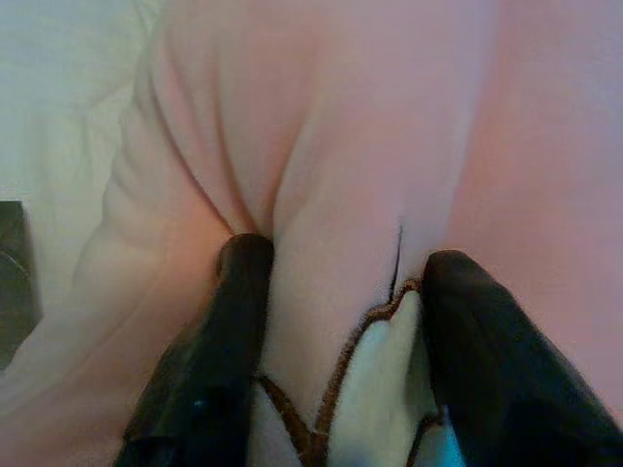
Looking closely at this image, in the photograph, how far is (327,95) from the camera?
83 millimetres

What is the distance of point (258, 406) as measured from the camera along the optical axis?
63 millimetres

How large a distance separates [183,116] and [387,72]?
0.051m

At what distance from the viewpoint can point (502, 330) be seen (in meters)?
0.064

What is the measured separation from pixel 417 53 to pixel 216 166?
0.054 meters

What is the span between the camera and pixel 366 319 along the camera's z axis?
0.231ft

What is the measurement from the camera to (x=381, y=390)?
68mm

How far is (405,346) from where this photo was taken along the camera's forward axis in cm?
7.3

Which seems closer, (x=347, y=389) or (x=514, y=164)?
(x=347, y=389)

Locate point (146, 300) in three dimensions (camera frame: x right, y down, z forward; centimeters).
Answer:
(-4.2, 1.6, 9.8)

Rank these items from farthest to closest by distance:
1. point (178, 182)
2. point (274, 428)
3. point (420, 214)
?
1. point (178, 182)
2. point (420, 214)
3. point (274, 428)

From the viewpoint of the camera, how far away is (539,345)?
62 millimetres

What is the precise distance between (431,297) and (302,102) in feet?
0.159

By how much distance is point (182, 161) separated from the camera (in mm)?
105

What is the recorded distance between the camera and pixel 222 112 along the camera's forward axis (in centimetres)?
9.6

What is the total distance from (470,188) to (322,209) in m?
0.044

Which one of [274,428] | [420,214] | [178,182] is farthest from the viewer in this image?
[178,182]

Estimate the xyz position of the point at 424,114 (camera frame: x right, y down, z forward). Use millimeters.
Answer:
(23, -26, 88)

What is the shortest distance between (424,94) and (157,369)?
2.97 inches

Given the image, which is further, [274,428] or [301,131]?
[301,131]

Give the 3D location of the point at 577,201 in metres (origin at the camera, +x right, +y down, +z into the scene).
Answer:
(0.066, -0.008, 0.101)

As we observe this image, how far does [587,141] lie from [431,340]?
0.069 metres

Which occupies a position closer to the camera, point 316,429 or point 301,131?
point 316,429
